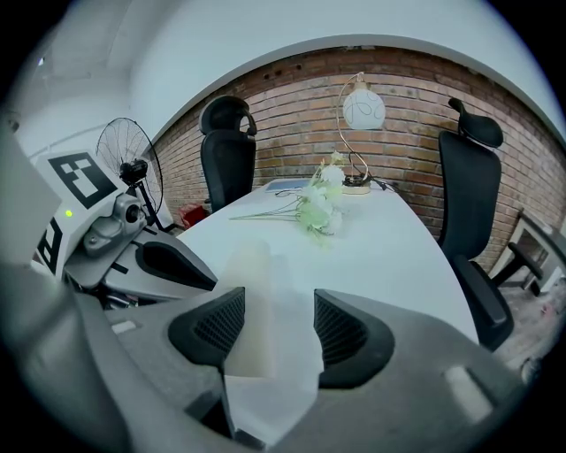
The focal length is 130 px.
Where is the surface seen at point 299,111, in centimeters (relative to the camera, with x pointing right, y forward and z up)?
(10.8, 57.7, 60.5)

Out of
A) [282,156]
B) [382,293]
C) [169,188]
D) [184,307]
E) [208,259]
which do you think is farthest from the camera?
[169,188]

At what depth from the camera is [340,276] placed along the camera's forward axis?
0.548 feet

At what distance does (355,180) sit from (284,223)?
0.342m

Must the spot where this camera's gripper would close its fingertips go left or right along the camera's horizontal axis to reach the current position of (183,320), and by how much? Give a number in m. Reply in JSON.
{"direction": "left", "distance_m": 0.033}

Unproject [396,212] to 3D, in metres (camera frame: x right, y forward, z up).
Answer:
(0.305, 0.282, 0.034)

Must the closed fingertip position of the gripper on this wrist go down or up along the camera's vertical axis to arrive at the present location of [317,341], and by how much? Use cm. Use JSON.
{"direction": "down", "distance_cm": 5.8}

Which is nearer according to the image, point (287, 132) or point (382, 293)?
point (382, 293)

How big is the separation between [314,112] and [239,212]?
24.96 inches

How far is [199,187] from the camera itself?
49.80 inches

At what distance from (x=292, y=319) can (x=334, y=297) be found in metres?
0.079

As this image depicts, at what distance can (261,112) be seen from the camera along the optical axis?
0.659 m

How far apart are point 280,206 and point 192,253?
296 mm

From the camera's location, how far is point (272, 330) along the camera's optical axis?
119 millimetres

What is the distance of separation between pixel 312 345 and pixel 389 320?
9.3 centimetres

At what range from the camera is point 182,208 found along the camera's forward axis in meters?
1.369

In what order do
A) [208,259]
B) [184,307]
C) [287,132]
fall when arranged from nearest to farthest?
[184,307] → [208,259] → [287,132]

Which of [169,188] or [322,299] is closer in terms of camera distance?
[322,299]

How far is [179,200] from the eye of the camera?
5.251ft

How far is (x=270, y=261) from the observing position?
8.31 inches

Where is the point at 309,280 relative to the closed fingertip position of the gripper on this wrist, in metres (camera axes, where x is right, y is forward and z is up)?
(0.049, 0.064, -0.020)

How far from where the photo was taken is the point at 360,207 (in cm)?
33.2

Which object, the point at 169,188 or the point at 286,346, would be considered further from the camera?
the point at 169,188

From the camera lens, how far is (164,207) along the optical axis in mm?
1876

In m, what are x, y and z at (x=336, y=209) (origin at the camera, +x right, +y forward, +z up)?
(0.117, 0.258, 0.034)

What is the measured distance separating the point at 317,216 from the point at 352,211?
0.162m

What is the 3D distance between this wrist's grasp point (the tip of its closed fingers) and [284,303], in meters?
0.057
